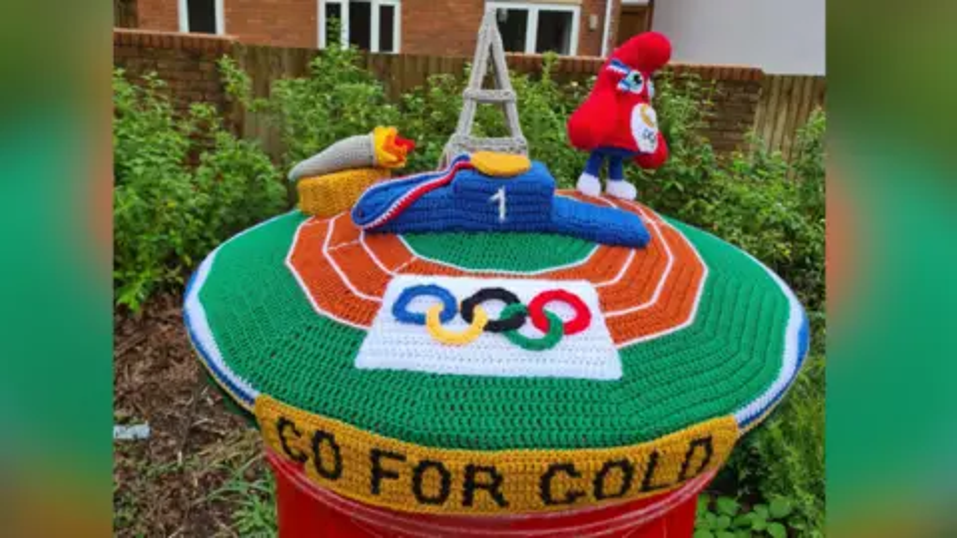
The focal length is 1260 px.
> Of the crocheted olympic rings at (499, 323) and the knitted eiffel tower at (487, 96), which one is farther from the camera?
The knitted eiffel tower.
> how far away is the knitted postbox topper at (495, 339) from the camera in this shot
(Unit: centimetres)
112 centimetres.
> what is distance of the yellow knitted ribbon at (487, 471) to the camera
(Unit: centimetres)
106 centimetres.
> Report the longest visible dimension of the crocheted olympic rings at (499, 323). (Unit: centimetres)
18 centimetres.
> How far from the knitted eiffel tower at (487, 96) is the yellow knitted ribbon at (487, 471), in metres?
0.49 metres.
